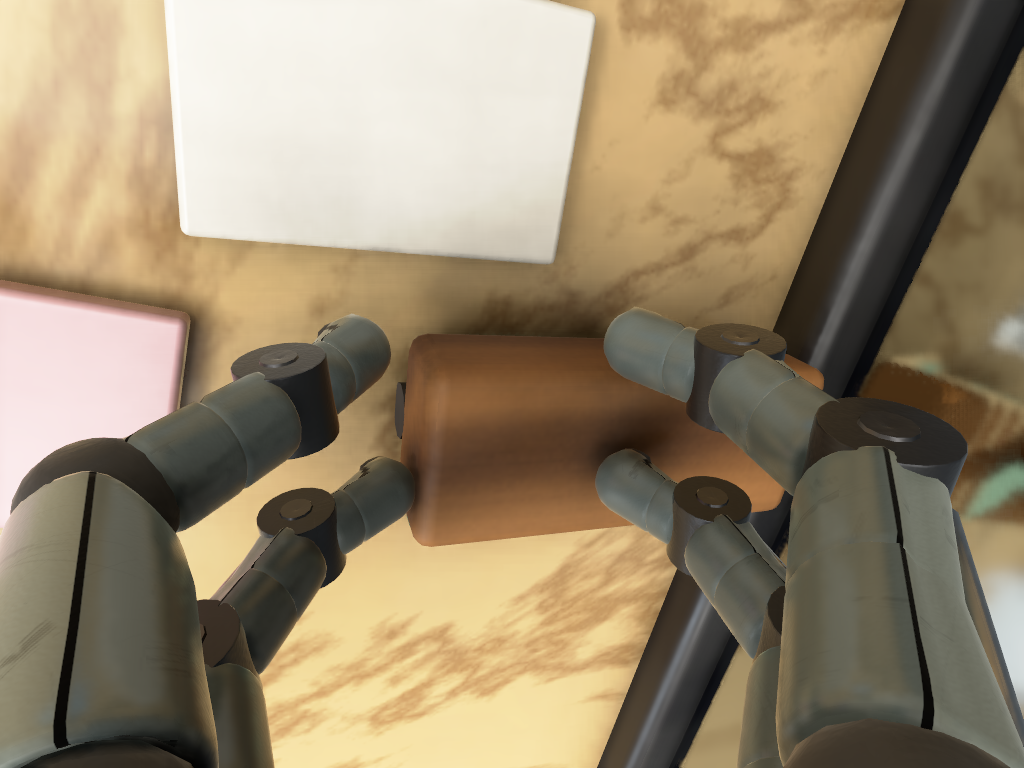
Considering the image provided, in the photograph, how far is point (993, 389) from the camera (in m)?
0.155

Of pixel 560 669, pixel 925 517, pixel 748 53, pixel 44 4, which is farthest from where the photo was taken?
pixel 560 669

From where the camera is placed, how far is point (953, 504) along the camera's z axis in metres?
0.162

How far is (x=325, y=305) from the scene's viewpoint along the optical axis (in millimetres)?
149

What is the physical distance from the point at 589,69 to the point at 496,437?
0.315 ft

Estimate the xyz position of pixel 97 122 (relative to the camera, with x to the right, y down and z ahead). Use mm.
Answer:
(-85, -54, 118)

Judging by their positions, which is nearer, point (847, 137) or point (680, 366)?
point (680, 366)

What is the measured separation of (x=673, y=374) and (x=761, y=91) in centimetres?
10.6

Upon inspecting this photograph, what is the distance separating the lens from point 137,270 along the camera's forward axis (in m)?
0.131

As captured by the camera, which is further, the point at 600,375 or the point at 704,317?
the point at 704,317

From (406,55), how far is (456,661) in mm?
199

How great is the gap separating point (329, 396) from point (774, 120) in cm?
15.1

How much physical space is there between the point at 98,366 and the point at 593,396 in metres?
0.114

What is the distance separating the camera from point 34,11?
0.357 ft

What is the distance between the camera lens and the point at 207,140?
119mm

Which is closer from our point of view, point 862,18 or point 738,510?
point 738,510

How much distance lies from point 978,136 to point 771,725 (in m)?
0.173

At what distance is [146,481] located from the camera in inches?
2.99

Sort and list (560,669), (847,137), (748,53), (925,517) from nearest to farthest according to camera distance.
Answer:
(925,517), (748,53), (847,137), (560,669)

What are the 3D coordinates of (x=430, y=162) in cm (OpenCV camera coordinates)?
(-1.9, -5.2, 13.5)

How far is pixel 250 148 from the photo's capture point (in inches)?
4.81

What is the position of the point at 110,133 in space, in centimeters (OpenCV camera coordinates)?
(-8.4, -5.2, 12.0)

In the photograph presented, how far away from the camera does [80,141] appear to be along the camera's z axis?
119 millimetres
